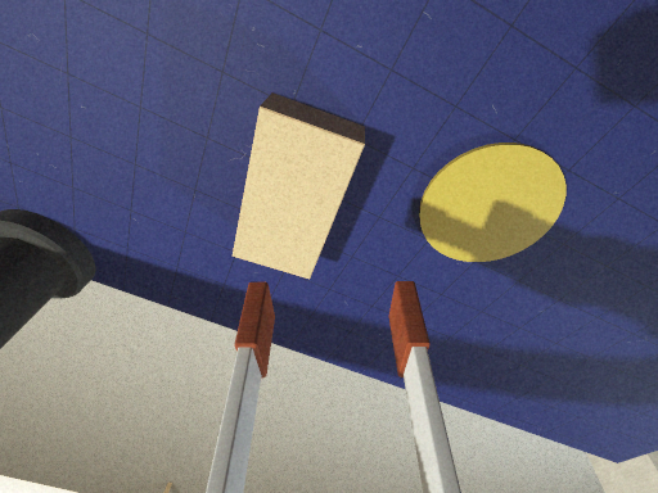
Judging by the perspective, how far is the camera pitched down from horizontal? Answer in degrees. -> about 52°
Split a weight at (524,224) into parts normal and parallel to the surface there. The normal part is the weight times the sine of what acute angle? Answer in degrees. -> about 90°
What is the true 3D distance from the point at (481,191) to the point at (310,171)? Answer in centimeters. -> about 11.8 centimetres
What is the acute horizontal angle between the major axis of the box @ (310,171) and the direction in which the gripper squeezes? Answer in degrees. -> about 71°
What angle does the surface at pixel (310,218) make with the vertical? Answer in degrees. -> about 90°
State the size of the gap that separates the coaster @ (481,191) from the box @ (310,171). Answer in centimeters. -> about 5.6 centimetres
